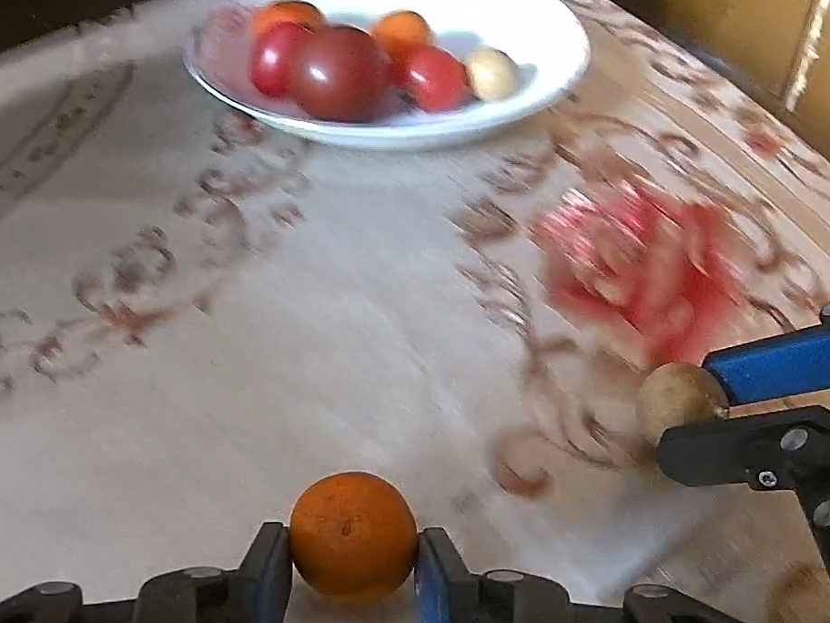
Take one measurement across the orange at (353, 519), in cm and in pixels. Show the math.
Real size ≈ 2.9 cm
Endpoints: (353, 472), (353, 602)
Apparent size = 602 − 472 = 130 px
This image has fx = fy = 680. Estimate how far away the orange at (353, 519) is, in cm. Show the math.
Distance from the camera = focal length × real size / apparent size = 680 × 2.9 / 130 = 15.2 cm
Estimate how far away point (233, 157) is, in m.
0.277
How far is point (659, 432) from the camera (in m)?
0.178
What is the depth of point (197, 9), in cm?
33.4
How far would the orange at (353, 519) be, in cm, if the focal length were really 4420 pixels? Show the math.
Distance from the camera = focal length × real size / apparent size = 4420 × 2.9 / 130 = 98.6 cm
